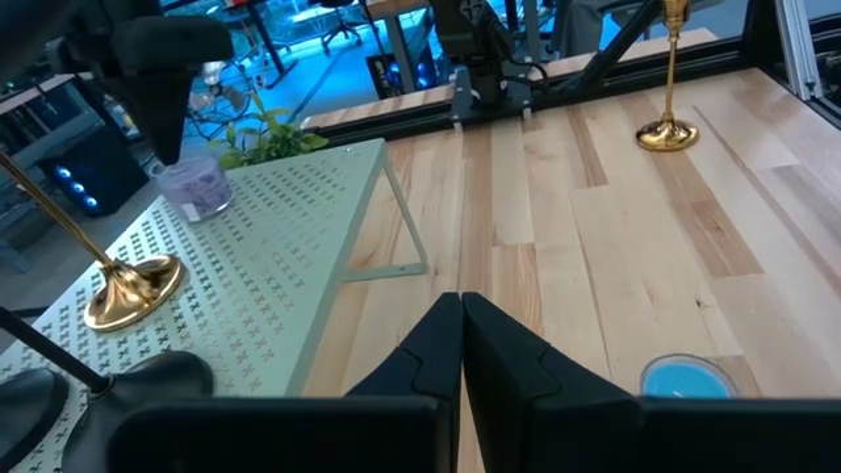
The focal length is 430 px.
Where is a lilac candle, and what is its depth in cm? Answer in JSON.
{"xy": [193, 184], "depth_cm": 33.6}
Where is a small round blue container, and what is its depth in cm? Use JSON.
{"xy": [678, 375], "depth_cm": 27.3}
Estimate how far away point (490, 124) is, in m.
0.684
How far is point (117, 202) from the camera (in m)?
3.386
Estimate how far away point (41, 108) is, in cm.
340.4
